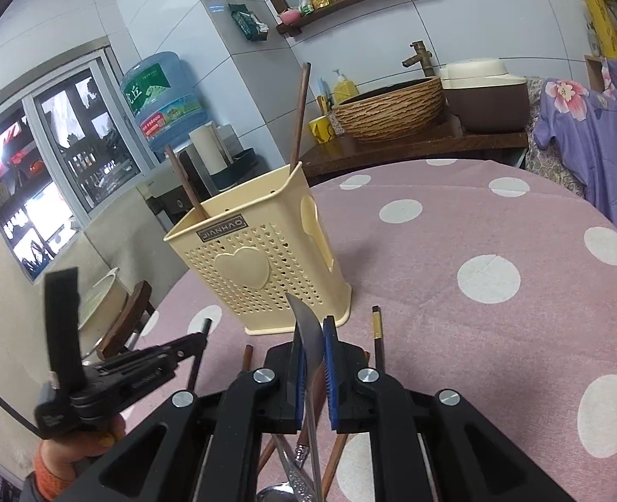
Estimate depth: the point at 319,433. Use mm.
Around 176 mm.
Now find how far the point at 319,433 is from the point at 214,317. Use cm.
Roughly 24.7 cm.
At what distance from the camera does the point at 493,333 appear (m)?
Estimated at 0.174 m.
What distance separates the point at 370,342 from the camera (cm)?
Somewhere near 23.0 cm.
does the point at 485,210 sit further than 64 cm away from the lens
No
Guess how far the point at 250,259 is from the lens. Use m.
I'd estimate 0.225 m.
